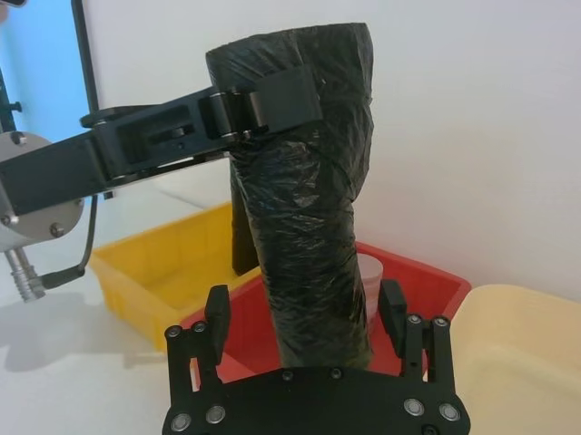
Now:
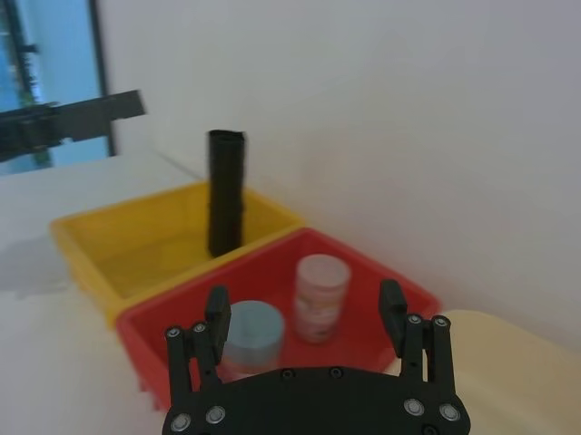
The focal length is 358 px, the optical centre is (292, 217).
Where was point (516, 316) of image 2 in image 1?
[537, 288]
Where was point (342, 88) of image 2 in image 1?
hidden
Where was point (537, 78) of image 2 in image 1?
[524, 72]
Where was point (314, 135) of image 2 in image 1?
hidden
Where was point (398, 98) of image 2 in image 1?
[401, 105]
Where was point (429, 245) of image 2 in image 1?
[446, 235]
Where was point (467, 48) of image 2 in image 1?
[459, 55]
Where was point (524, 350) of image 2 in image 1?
[555, 312]
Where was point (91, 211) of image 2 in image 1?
[121, 240]
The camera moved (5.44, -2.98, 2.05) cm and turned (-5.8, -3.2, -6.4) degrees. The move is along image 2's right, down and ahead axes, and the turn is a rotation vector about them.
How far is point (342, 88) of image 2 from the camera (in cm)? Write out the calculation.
Match in image 1: hidden, so can't triangulate
Depth by eye: about 41.1 cm
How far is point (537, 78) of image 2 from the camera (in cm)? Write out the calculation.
Match in image 1: (524, 72)
Lens distortion: small
With the camera's turn undone = (524, 72) rotated by (5.8, 3.2, 6.4) degrees = (583, 52)
Disparity in x = 583 - 537 = 46 px
Pixels from centre = 583 - 292 = 291 px
Depth = (focal length * move right - pixels from centre * move ahead) / disparity = (358 * 5.44 - 291 * 2.05) / 46 = (1947.52 - 596.55) / 46 = 1350.97 / 46 = 29.4 cm
